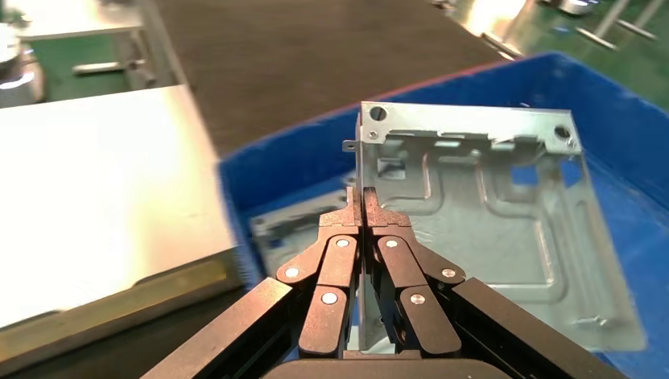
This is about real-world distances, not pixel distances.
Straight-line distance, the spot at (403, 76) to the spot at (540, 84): 23.9 centimetres.
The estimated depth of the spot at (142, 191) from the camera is 72.4 centimetres.
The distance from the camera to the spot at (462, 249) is 17.1 centimetres.
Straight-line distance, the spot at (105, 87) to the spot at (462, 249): 247.4 centimetres.
